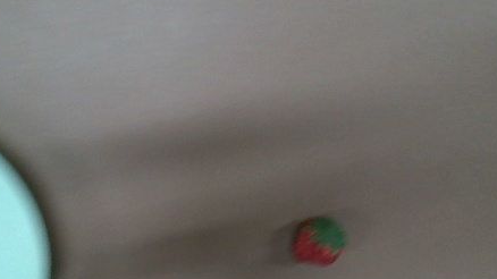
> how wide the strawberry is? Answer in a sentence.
For the strawberry, the width is 3.4 centimeters.
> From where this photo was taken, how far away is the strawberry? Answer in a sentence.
The picture puts the strawberry at a depth of 29.3 centimeters.
